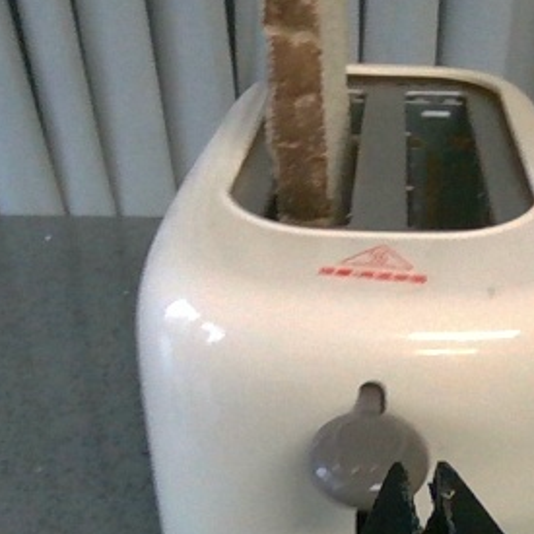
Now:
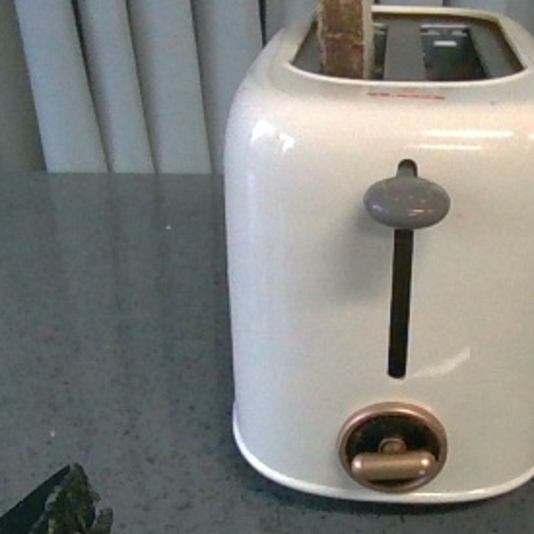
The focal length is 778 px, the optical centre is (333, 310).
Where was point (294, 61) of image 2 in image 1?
[233, 186]
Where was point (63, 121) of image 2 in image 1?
[11, 160]
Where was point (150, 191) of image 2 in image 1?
[109, 240]
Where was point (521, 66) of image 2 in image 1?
[530, 193]
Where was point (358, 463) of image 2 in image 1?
out of view
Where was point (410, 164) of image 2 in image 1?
[376, 388]
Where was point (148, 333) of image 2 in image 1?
[89, 447]
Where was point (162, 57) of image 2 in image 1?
[118, 91]
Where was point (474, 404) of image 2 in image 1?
out of view
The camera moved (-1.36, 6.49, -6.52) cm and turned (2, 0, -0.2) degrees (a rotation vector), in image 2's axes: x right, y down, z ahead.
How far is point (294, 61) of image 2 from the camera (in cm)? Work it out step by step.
In image 1: (233, 186)
Lens distortion: small
With the camera's turn undone = (233, 186) rotated by (-2, 0, 0.2) degrees = (234, 213)
Parallax in y = 213 - 61 = 152 px
Pixels from centre = 213 - 310 = -97 px
Depth = (focal length · move down - pixels from centre · move ahead) / parallax = (778 · 6.49 - (-97) · (-6.52)) / 152 = (5049.22 - 632.44) / 152 = 4416.78 / 152 = 29.1 cm
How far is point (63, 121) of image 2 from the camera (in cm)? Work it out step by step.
In image 1: (11, 160)
Lens distortion: small
With the camera's turn undone = (11, 160) rotated by (-2, 0, 0.2) degrees = (13, 187)
Parallax in y = 187 - 121 = 66 px
Pixels from centre = 187 - 310 = -123 px
Depth = (focal length · move down - pixels from centre · move ahead) / parallax = (778 · 6.49 - (-123) · (-6.52)) / 66 = (5049.22 - 801.96) / 66 = 4247.26 / 66 = 64.4 cm
